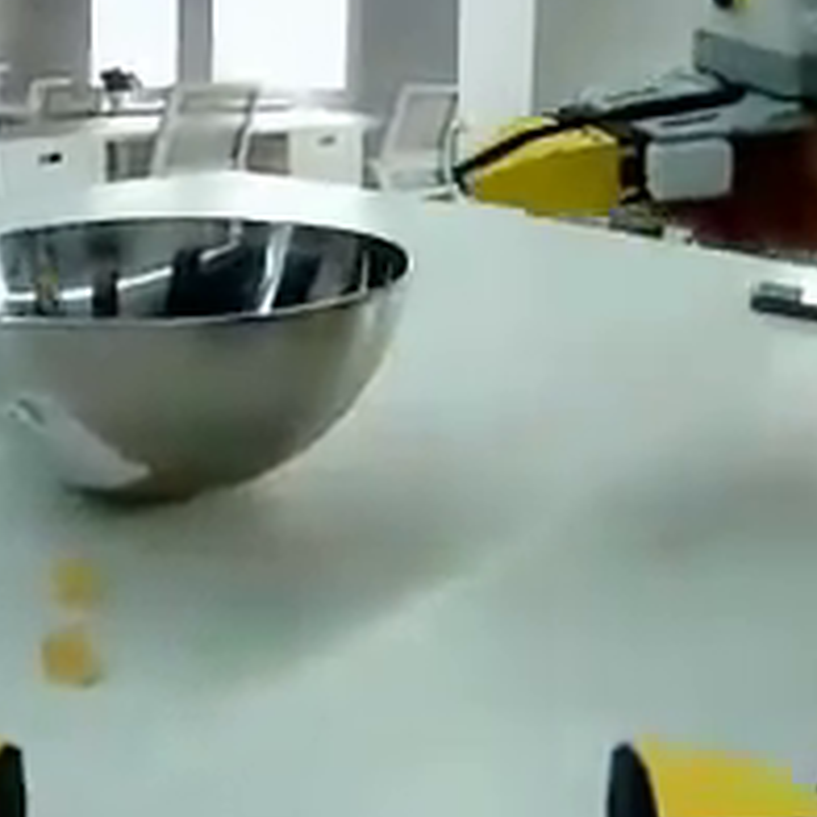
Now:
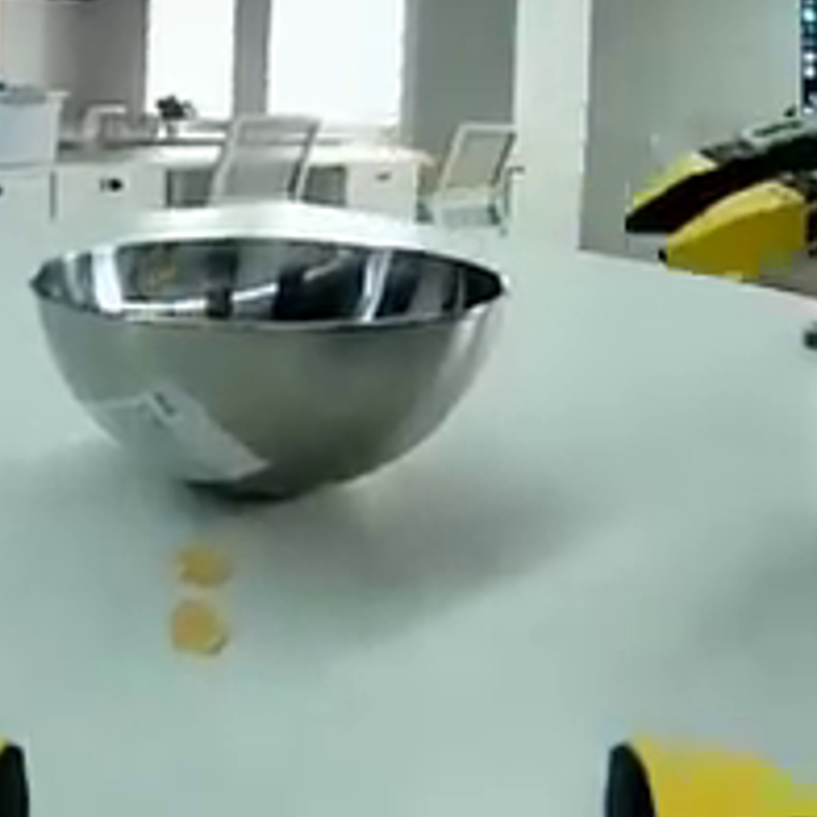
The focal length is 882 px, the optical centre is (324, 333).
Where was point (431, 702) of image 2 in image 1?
[325, 734]
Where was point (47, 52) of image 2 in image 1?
out of view
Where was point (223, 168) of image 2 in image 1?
[163, 138]
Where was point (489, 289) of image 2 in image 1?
[395, 267]
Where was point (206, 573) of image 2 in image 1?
[80, 593]
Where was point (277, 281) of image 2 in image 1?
[171, 264]
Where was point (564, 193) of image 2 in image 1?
hidden
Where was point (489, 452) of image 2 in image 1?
[409, 438]
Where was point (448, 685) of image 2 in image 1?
[344, 714]
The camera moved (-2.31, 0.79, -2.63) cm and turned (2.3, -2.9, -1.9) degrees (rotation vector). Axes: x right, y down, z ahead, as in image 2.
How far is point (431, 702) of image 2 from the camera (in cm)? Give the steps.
In image 1: (325, 734)
Lens distortion: too large to triangulate
Depth ~ 23.4 cm
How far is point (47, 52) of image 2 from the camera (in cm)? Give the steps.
In image 1: out of view, so can't triangulate
Depth ~ 655.3 cm
